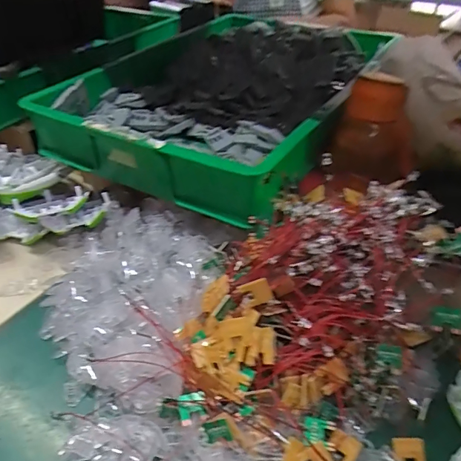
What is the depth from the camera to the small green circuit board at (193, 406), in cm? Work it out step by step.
Edges: (190, 392), (190, 424)
Real span across the line of sight ~ 2.9 cm
Span in the image = 424 - 392 = 32 px
Focal length ~ 410 px
Depth = focal length * real span / span in the image = 410 * 2.9 / 32 = 37.2 cm
